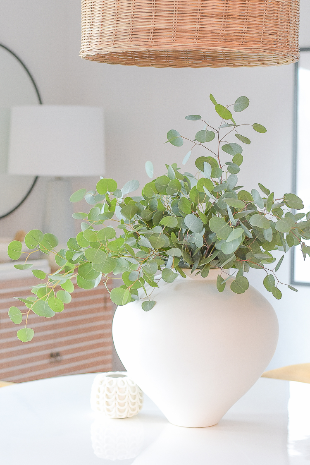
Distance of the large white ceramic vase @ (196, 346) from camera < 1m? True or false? False.
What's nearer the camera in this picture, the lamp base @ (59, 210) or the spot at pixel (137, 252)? The spot at pixel (137, 252).
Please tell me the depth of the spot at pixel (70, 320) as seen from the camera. 3.54m.
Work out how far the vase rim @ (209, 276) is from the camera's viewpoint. 1.78m.
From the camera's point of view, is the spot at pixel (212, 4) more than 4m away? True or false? False.
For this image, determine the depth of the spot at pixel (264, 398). 1.95m.
